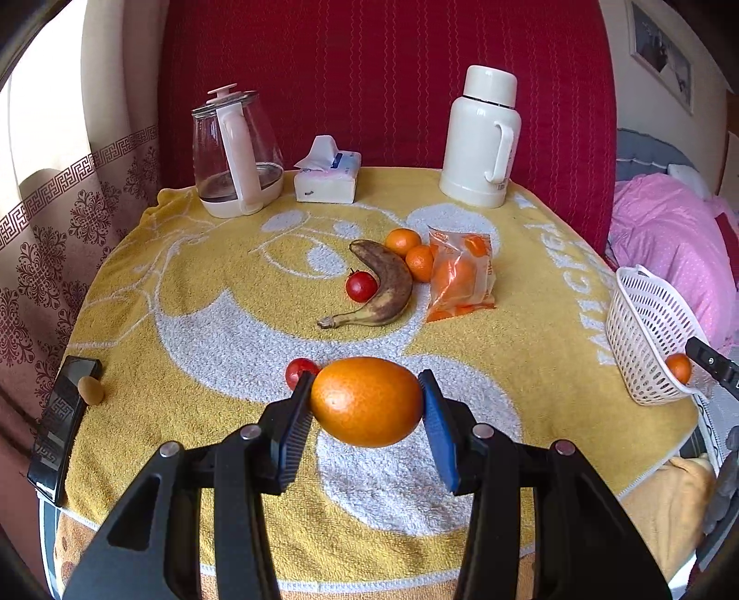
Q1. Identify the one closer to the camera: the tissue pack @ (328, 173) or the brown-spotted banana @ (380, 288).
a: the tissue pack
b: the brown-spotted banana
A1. b

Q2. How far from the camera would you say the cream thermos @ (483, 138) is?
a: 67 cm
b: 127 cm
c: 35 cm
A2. c

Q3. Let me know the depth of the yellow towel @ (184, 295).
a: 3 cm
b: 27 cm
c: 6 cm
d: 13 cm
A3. b

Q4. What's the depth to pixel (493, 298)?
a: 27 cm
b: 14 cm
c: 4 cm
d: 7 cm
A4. a

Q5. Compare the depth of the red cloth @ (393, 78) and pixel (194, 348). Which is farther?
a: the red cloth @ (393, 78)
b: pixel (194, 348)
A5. a

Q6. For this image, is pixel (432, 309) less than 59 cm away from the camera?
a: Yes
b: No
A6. a

